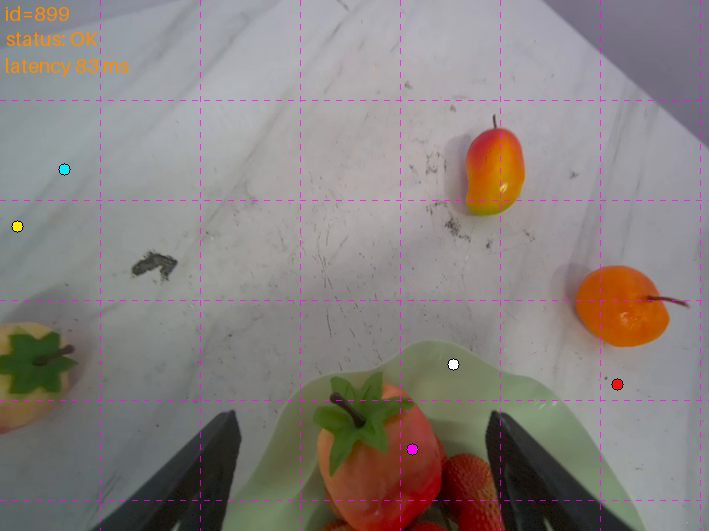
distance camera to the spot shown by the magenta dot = 12.8 cm.
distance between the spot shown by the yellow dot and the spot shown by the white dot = 33.6 cm.
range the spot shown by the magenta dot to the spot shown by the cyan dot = 33.5 cm.
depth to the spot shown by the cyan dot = 26.1 cm.
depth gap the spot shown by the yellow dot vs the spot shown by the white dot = 6.6 cm.
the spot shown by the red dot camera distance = 23.6 cm.
